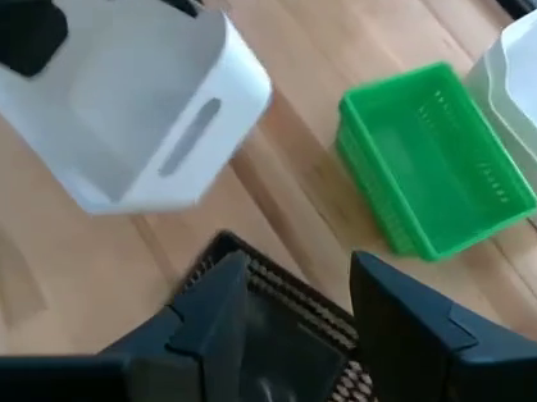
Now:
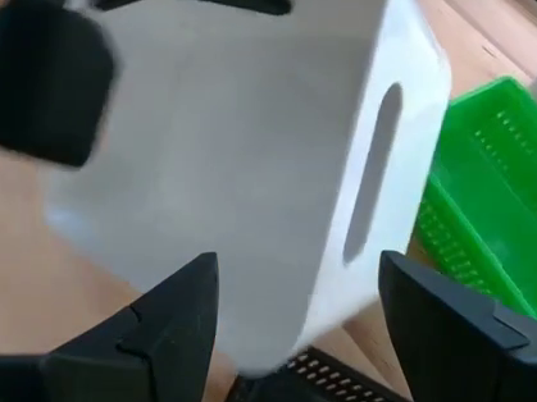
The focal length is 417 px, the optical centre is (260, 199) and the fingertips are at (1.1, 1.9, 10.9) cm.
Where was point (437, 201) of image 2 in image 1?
[369, 153]
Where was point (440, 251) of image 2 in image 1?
[368, 191]
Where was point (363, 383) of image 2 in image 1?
[290, 282]
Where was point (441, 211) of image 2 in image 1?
[371, 161]
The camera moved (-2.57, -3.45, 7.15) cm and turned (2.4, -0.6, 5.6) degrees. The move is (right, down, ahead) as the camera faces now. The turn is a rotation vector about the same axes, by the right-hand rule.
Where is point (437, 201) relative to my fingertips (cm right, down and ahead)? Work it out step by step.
Same point in image 1: (369, 153)
Lens distortion: small
Corrected for the turn = (369, 153) rotated by (-2.4, 0.6, -5.6) degrees = (369, 160)
Shift in x = 369 - 437 = -68 px
Pixels from centre = 369 - 260 = 109 px
Depth = (focal length * move right - pixels from centre * move ahead) / shift = (417 * (-2.57) - 109 * 7.15) / (-68) = (-1071.69 - 779.35) / (-68) = -1851.04 / (-68) = 27.2 cm
Right of the camera = (x - centre x) * depth / focal length = (437 - 260) * 27.2 / 417 = 11.5 cm
Down from the camera = (y - centre y) * depth / focal length = (201 - 199) * 27.2 / 417 = 0.1 cm
From the fingertips = (right, down, depth) - fingertips = (11.5, 0.1, 27.2) - (1.1, 1.9, 10.9) = (10.4, -1.8, 16.3) cm
Between the fingers? no
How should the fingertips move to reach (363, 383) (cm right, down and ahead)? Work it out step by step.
Same point in image 1: (290, 282)
Lens distortion: small
Corrected for the turn = (290, 282) rotated by (-2.4, 0.6, -5.6) degrees = (304, 297)
Shift in y = 297 - 383 = -86 px
Pixels from centre = 297 - 199 = 98 px
Depth = (focal length * move down - pixels from centre * move ahead) / shift = (417 * (-3.45) - 98 * 7.15) / (-86) = (-1438.65 - 700.7) / (-86) = -2139.35 / (-86) = 24.9 cm
Right of the camera = (x - centre x) * depth / focal length = (363 - 260) * 24.9 / 417 = 6.2 cm
Down from the camera = (y - centre y) * depth / focal length = (383 - 199) * 24.9 / 417 = 11.0 cm
From the fingertips = (right, down, depth) - fingertips = (6.2, 11.0, 24.9) - (1.1, 1.9, 10.9) = (5.1, 9.1, 14.0) cm
Between the fingers? no
